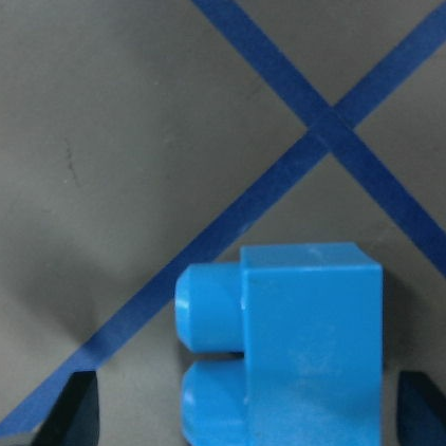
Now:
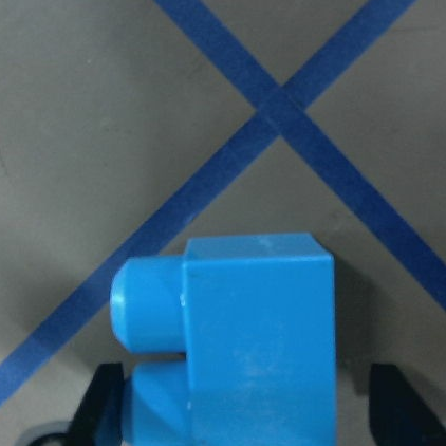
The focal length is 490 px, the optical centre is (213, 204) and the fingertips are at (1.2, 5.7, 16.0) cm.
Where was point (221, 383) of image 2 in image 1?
[276, 380]
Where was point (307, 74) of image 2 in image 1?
[356, 96]
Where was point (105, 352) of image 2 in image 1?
[162, 350]
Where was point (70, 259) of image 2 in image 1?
[134, 264]
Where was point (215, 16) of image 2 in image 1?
[272, 42]
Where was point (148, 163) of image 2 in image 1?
[207, 176]
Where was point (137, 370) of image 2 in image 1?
[196, 368]
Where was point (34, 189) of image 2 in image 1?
[102, 199]
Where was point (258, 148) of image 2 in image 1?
[309, 164]
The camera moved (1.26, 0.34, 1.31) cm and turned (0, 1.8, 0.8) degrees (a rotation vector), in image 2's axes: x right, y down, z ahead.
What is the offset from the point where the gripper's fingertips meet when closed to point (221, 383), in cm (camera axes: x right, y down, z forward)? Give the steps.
Same point in image 1: (276, 380)
Lens distortion: small
With the camera's turn undone = (276, 380) rotated by (0, -1.8, -0.8) degrees = (263, 379)
Shift in x = 263 - 221 = 42 px
Pixels from centre = 263 - 213 = 50 px
Depth = (focal length * move right - pixels from centre * move ahead) / shift = (490 * 1.26 - 50 * 1.31) / 42 = (617.4 - 65.5) / 42 = 551.9 / 42 = 13.1 cm
Right of the camera = (x - centre x) * depth / focal length = (221 - 213) * 13.1 / 490 = 0.2 cm
Down from the camera = (y - centre y) * depth / focal length = (383 - 204) * 13.1 / 490 = 4.8 cm
From the fingertips = (right, down, depth) - fingertips = (0.2, 4.8, 13.1) - (1.2, 5.7, 16.0) = (-1.0, -0.9, -2.9) cm
Is that point where the fingertips would close? maybe
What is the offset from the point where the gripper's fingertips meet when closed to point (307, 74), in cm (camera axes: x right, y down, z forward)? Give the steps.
Same point in image 1: (356, 96)
Lens distortion: small
With the camera's turn undone = (356, 96) rotated by (0, -1.8, -0.8) degrees = (338, 95)
Shift in x = 338 - 307 = 31 px
Pixels from centre = 338 - 213 = 125 px
Depth = (focal length * move right - pixels from centre * move ahead) / shift = (490 * 1.26 - 125 * 1.31) / 31 = (617.4 - 163.75) / 31 = 453.65 / 31 = 14.6 cm
Right of the camera = (x - centre x) * depth / focal length = (307 - 213) * 14.6 / 490 = 2.8 cm
Down from the camera = (y - centre y) * depth / focal length = (74 - 204) * 14.6 / 490 = -3.9 cm
From the fingertips = (right, down, depth) - fingertips = (2.8, -3.9, 14.6) - (1.2, 5.7, 16.0) = (1.6, -9.6, -1.4) cm
Is that point where the fingertips would close? no
